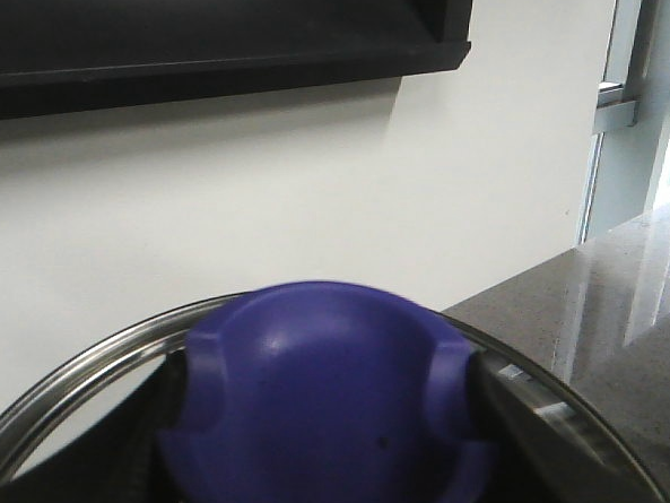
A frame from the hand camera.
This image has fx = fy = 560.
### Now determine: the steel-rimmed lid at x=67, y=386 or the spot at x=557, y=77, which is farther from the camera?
spot at x=557, y=77

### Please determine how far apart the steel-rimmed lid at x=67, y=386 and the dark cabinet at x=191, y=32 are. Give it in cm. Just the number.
22.4

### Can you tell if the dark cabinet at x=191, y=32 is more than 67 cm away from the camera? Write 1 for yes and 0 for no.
0

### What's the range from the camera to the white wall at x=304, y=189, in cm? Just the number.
48.3

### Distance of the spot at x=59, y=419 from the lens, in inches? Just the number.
3.2

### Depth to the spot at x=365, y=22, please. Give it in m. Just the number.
0.408

